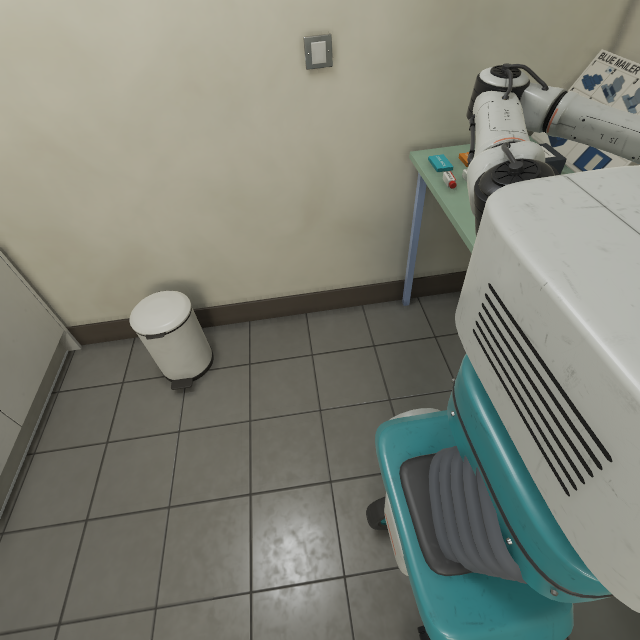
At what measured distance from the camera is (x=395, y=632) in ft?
3.666

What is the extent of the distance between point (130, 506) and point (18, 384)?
2.179 feet

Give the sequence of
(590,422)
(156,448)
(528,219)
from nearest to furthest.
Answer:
(590,422) < (528,219) < (156,448)

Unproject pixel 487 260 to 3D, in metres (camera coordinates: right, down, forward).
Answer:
(0.153, -0.054, 0.348)

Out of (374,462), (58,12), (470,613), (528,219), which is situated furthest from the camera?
(374,462)

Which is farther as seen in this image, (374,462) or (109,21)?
(374,462)

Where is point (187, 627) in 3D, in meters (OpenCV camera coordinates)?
(-0.403, 0.934, 1.159)

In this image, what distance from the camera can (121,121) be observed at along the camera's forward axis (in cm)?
125.7

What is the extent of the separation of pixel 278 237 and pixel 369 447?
0.953 meters

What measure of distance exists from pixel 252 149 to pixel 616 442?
140.3 centimetres

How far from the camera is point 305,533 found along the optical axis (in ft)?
4.298

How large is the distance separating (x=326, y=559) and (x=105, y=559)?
0.754 meters

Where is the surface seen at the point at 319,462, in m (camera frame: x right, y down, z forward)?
(-0.002, 0.550, 1.473)

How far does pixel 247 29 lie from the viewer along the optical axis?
1.124 meters

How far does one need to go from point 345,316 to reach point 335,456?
2.437 feet

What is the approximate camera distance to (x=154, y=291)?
1.792m

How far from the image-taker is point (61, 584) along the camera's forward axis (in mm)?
1259

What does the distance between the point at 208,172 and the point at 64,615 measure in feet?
5.065

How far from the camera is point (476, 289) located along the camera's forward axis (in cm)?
37.8

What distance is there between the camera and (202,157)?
137.5cm

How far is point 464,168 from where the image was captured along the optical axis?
132.0cm

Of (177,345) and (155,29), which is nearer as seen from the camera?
(155,29)

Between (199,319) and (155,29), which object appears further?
(199,319)
